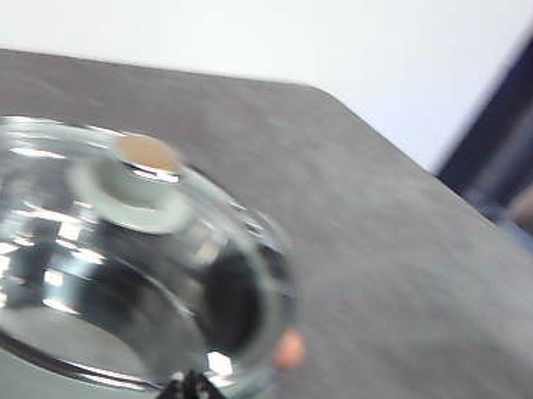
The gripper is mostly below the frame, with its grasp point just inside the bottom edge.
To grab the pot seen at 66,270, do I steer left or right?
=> left
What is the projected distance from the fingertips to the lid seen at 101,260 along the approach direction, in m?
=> 0.321 m
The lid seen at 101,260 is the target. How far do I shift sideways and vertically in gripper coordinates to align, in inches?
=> 2.5 in to the left / 3.5 in down
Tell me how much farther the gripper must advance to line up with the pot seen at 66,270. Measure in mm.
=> 323 mm
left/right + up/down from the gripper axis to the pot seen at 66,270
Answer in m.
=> 0.089 m to the left / 0.096 m down
